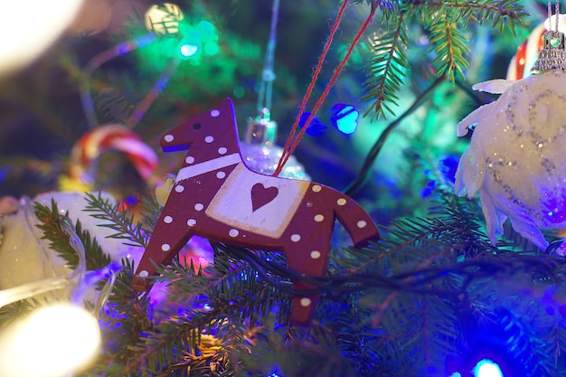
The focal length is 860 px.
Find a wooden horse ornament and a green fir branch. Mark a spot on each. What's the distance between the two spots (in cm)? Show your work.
Wooden horse ornament: at (248, 207), depth ≈ 30.9 cm
Green fir branch: at (387, 70), depth ≈ 33.0 cm
Offset across the image ≈ 7.5 cm
Depth offset = 33.0 − 30.9 = 2.1 cm
Total distance = √(offset across the image² + depth offset²) = √(7.5² + 2.1²) = 7.8 cm
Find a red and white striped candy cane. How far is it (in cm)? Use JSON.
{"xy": [111, 143], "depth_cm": 51.9}
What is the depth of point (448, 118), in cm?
47.6
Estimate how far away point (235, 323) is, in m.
0.30
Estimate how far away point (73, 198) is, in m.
0.36
